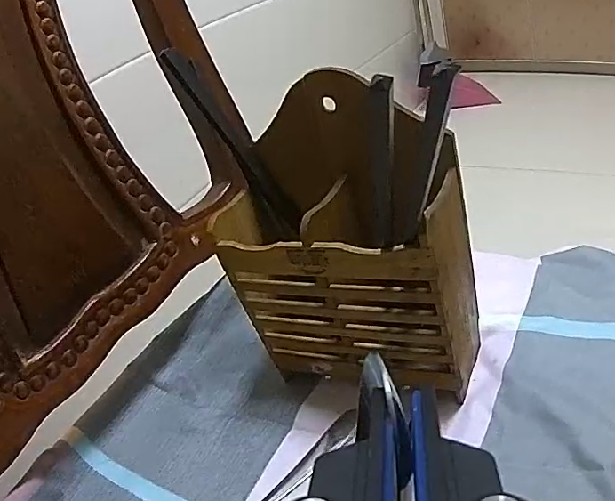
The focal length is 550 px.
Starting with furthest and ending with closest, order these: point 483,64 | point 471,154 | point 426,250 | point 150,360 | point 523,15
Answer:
point 483,64, point 523,15, point 471,154, point 150,360, point 426,250

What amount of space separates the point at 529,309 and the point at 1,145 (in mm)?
383

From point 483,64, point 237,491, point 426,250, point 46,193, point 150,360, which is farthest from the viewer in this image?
point 483,64

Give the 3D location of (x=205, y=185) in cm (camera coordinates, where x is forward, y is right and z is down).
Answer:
(107.2, -20.4, -12.8)

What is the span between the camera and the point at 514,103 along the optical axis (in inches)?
70.34

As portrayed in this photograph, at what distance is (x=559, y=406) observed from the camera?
289 mm

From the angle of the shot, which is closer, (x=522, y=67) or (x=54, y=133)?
(x=54, y=133)

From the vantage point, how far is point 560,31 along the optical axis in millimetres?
1856

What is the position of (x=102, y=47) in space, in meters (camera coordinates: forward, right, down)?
(0.820, -0.350, -0.330)

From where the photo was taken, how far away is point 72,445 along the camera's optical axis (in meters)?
0.368

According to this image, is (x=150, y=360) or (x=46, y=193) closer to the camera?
(x=46, y=193)

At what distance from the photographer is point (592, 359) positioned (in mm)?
304

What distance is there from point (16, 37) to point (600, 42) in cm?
208.3

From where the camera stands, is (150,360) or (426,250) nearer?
(426,250)

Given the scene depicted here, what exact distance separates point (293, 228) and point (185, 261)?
11.8cm

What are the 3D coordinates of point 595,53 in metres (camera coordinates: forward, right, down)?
(1.829, 1.094, -0.789)

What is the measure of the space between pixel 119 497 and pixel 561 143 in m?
1.513

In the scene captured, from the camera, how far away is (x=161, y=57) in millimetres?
332

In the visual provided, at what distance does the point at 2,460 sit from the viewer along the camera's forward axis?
30.5 cm

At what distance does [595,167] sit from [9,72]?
140.0 cm

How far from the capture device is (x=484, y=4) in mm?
1953

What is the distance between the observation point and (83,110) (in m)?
0.368

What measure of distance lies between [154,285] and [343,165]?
7.18 inches
